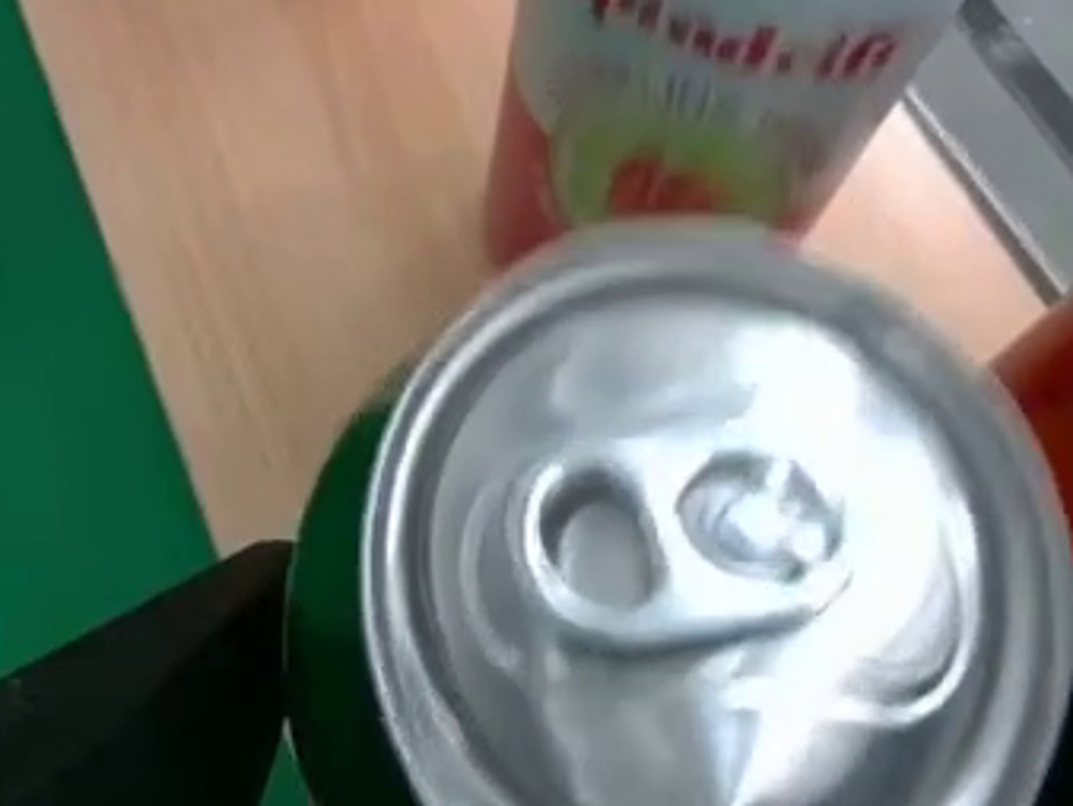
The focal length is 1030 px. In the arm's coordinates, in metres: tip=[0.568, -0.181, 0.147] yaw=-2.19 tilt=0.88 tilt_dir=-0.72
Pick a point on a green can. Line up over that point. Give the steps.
Green can: pixel (677, 645)
Spot straight below the gripper: (652, 590)
Offset right in the picture: about -0.006 m (as if seen from straight overhead; perspective puts the point's pixel right of the landing spot)
Offset up in the picture: about -0.016 m
Picture right, in the arm's axes = (cos(yaw), sin(yaw)) = (cos(-2.19), sin(-2.19)) = (-0.580, -0.814)
Picture up, in the arm's axes = (-sin(yaw), cos(yaw)) = (0.814, -0.580)
Move = offset right * picture right + offset up * picture up = -0.006 * (-0.580, -0.814) + (-0.016) * (0.814, -0.580) = (-0.010, 0.014) m
New position = tip + move = (0.568, -0.181) + (-0.010, 0.014) = (0.558, -0.167) m
Distance to move = sqrt((-0.010)^2 + 0.014^2) = 0.017 m
Already lined up (within 0.02 m)? 0.017 < 0.02, so yes
